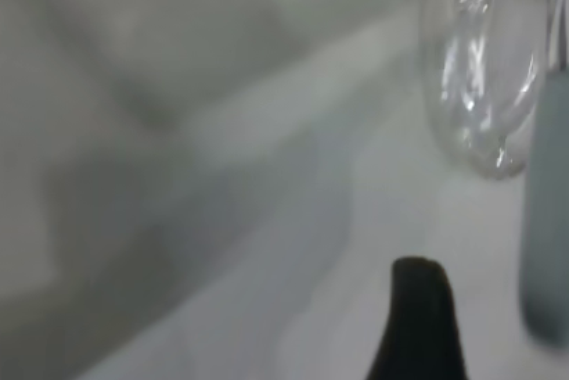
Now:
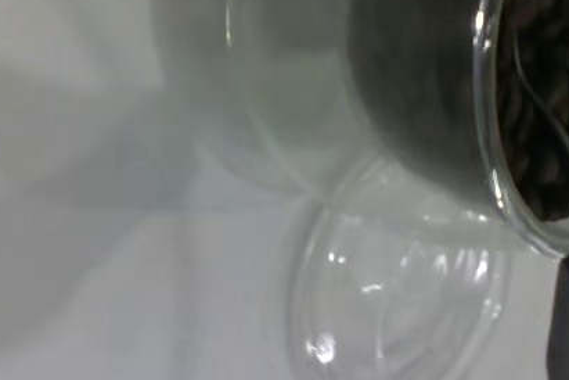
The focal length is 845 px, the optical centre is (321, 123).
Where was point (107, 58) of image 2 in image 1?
out of view
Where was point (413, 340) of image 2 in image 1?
[511, 38]
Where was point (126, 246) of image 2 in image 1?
out of view
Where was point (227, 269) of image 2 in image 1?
out of view
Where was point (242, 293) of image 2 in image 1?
out of view
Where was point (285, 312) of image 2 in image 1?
out of view
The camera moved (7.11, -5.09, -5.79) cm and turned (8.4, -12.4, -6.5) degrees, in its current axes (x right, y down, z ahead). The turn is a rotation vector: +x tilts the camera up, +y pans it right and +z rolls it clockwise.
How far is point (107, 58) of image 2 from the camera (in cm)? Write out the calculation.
Match in image 1: out of view, so can't triangulate
Depth ≈ 18.3 cm
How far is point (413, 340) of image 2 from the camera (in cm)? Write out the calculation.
Match in image 1: (511, 38)
Lens distortion: small
Corrected for the turn = (511, 38) rotated by (-8.4, 12.4, 6.5) degrees = (718, 195)
Parallax in x = 718 - 413 = 305 px
Pixels from centre = 718 - 321 = 397 px
Depth = (focal length × move right - pixels from centre × move ahead) / parallax = (845 × 7.11 - 397 × (-5.79)) / 305 = (6007.95 - (-2298.63)) / 305 = 8306.58 / 305 = 27.2 cm
